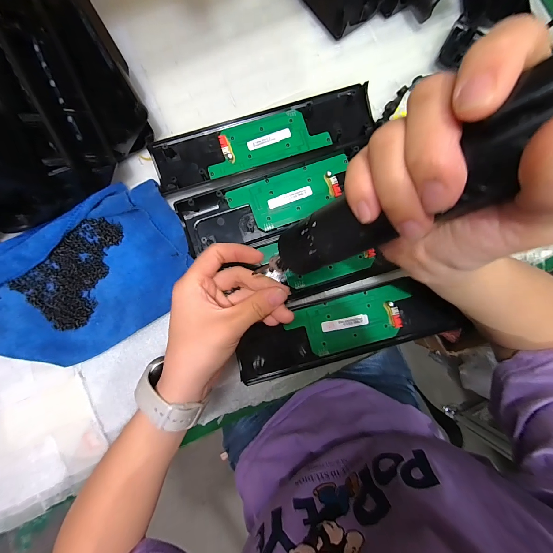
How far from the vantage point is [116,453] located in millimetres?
235

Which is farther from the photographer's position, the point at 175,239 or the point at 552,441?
the point at 175,239

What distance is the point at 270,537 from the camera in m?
0.238

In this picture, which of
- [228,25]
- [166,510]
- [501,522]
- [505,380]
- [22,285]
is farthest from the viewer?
[166,510]

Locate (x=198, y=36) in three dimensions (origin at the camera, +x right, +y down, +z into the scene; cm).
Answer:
(-9.3, -28.6, 33.1)

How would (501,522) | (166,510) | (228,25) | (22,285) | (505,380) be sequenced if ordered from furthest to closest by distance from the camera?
1. (166,510)
2. (228,25)
3. (22,285)
4. (505,380)
5. (501,522)

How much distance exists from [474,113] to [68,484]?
43.7 centimetres

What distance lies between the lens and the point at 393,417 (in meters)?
0.389

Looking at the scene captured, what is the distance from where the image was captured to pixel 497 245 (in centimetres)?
12.0

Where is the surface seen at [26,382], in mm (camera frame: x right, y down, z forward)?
(-259, 110, 288)

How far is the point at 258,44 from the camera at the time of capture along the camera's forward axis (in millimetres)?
328

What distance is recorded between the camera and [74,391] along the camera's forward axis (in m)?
0.288

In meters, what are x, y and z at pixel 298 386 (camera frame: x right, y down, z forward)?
(0.024, 0.118, 0.298)

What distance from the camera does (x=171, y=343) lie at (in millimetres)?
216

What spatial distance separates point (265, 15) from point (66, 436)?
1.697 feet

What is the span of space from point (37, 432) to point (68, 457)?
40mm

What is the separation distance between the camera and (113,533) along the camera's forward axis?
0.778ft

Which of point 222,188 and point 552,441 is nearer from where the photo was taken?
point 552,441

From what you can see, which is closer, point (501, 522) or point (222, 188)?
point (501, 522)

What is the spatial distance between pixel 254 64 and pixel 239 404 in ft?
1.270

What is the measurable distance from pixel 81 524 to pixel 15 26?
19.43 inches

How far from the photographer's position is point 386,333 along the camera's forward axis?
0.949 feet

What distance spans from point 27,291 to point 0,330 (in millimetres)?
44
